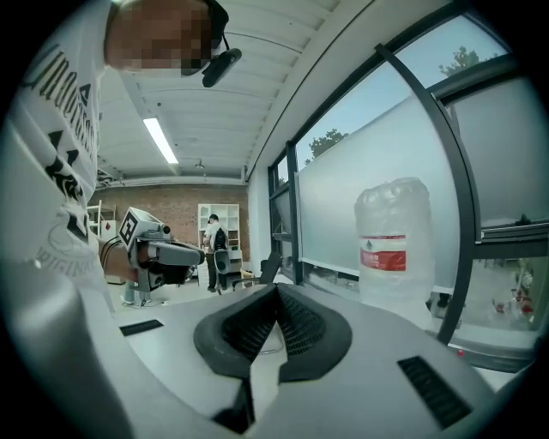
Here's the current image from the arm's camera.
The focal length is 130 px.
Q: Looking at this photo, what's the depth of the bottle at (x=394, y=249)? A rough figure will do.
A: Around 27 cm
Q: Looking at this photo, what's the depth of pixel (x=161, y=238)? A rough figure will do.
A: Around 22 cm
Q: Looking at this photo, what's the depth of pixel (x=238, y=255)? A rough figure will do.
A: Around 299 cm
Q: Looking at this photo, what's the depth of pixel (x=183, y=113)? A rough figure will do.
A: Around 131 cm
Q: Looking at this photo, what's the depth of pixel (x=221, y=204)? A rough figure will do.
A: Around 317 cm
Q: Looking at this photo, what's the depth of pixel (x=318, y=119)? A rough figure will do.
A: Around 135 cm
